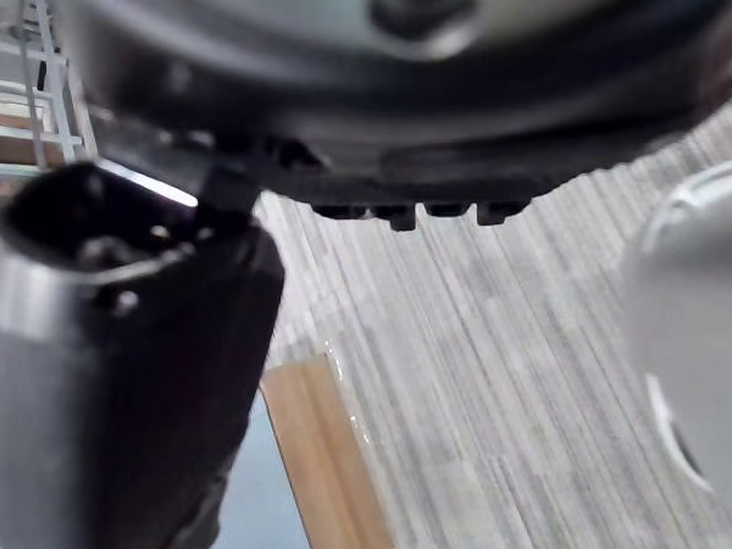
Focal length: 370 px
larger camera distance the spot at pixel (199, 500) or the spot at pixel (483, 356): the spot at pixel (483, 356)
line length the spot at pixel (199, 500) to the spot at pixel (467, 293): 72.9 centimetres
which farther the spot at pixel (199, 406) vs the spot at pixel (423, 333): the spot at pixel (423, 333)
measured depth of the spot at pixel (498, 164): 5.6 centimetres
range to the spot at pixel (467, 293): 76.0 centimetres
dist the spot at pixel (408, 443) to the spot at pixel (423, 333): 31.4 centimetres
